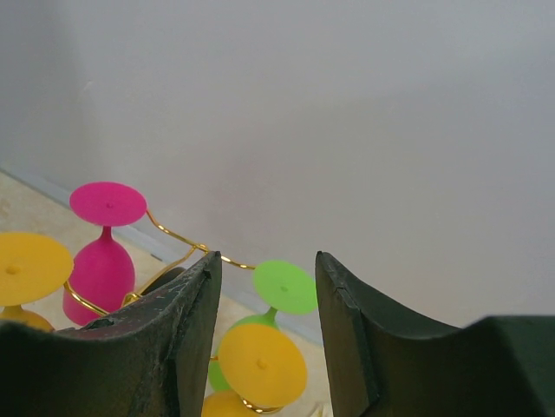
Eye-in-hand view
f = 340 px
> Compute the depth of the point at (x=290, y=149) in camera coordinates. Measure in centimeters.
Close to 50.7 cm.
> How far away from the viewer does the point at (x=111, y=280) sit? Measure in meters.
0.392 m from the camera.
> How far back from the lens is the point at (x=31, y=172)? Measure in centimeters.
Roughly 69.4 cm.
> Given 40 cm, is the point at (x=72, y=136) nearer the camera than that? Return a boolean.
False
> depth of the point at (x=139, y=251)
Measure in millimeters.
Roughly 652 mm from the viewpoint.
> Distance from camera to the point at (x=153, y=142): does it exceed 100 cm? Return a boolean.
False
